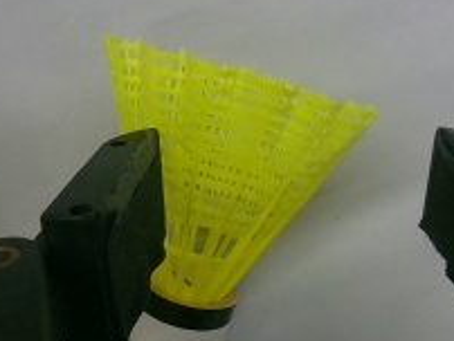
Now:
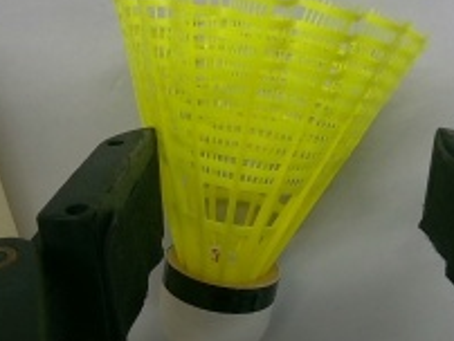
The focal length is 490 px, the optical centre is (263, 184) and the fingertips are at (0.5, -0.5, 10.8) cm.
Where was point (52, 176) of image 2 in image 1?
[12, 206]
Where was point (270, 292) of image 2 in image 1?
[228, 313]
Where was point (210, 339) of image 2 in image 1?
out of view
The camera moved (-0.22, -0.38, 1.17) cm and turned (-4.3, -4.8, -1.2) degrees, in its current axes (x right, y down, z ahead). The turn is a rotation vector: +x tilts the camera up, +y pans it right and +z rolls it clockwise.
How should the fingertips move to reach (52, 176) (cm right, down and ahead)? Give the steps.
In image 1: (12, 206)
Lens distortion: small
Corrected for the turn = (12, 206) rotated by (4.3, 4.8, 1.2) degrees = (62, 164)
Shift in y = 164 − 176 = -12 px
Pixels from centre = 164 − 184 = -20 px
Depth = (focal length × move down − pixels from centre × move ahead) ÷ shift = (490 × (-0.38) − (-20) × 1.17) ÷ (-12) = (-186.2 − (-23.4)) ÷ (-12) = -162.8 ÷ (-12) = 13.6 cm
Right of the camera = (x − centre x) × depth ÷ focal length = (52 − 263) × 13.6 ÷ 490 = -5.9 cm
Down from the camera = (y − centre y) × depth ÷ focal length = (176 − 184) × 13.6 ÷ 490 = -0.2 cm
Offset = (right, down, depth) − fingertips = (-5.9, -0.2, 13.6) − (0.5, -0.5, 10.8) = (-6.4, 0.3, 2.8) cm
Between the fingers? no
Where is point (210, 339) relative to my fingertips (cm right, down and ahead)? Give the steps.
In image 1: out of view, so can't triangulate
Estimated depth ≈ 10.5 cm
Right of the camera = (x − centre x) × depth ÷ focal length = (210 − 263) × 10.5 ÷ 490 = -1.1 cm
Down from the camera = (y − centre y) × depth ÷ focal length = (339 − 184) × 10.5 ÷ 490 = 3.3 cm
Offset = (right, down, depth) − fingertips = (-1.1, 3.3, 10.5) − (0.5, -0.5, 10.8) = (-1.6, 3.8, -0.3) cm
Between the fingers? no
